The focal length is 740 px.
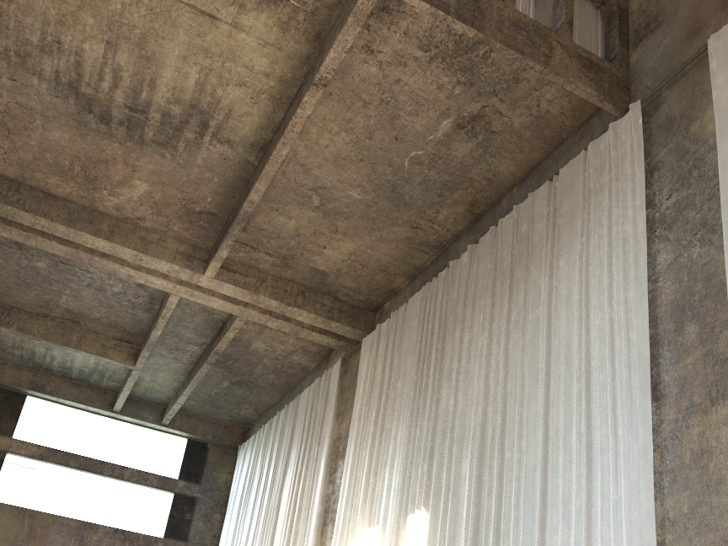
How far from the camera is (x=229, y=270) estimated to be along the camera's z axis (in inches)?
574

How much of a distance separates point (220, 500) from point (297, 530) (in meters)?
7.62

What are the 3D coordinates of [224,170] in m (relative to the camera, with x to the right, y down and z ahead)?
(-2.27, -1.64, 12.49)

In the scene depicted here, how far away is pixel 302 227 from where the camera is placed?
1349cm

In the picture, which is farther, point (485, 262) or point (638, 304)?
point (485, 262)

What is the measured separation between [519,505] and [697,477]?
8.05 ft

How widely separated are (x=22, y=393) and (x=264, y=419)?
688 centimetres

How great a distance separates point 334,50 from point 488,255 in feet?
12.6

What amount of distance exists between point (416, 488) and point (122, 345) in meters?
10.4

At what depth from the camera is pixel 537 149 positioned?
11132 mm

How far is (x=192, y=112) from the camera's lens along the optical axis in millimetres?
11492

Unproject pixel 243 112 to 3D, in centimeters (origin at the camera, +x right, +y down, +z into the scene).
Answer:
(-177, -231, 1134)

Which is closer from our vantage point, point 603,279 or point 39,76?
point 603,279

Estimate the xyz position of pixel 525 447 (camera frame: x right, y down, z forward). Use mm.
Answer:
(1925, 2069, 8610)

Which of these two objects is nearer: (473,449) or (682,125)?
(682,125)

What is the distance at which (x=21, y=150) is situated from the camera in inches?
503

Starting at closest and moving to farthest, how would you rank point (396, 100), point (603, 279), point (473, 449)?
point (603, 279) → point (473, 449) → point (396, 100)

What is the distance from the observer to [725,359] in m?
6.66

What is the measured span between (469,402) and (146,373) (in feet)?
40.3

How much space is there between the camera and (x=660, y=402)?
7.18m

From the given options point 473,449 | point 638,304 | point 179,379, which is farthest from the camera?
point 179,379

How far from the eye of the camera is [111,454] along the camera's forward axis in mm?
47761

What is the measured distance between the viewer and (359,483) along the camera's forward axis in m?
12.8
